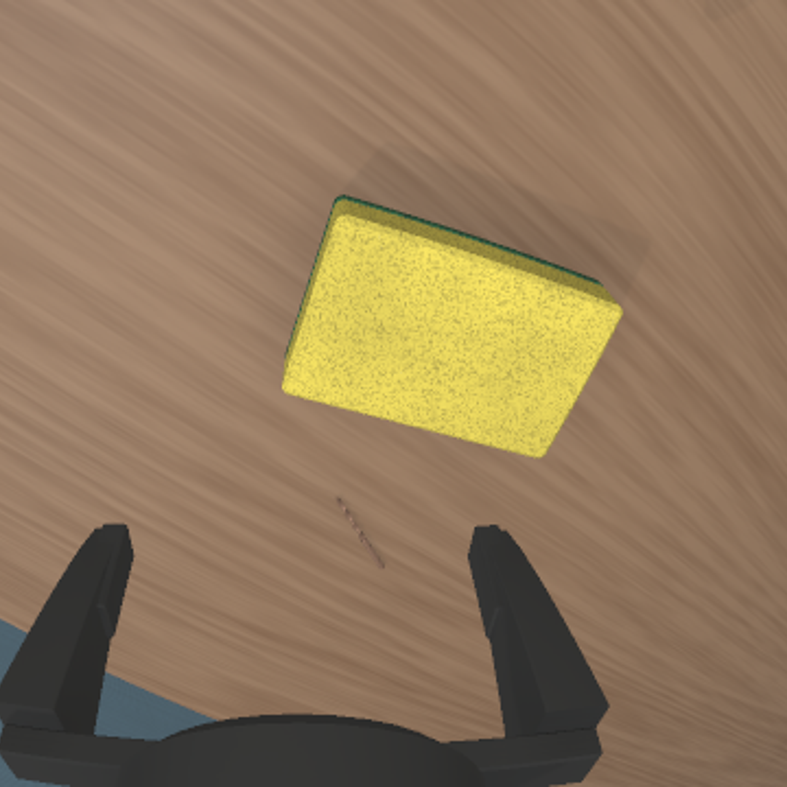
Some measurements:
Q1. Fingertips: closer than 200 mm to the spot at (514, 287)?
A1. yes

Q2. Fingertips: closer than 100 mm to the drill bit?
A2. no

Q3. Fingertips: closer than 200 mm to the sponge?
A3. yes

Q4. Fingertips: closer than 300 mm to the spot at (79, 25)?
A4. yes

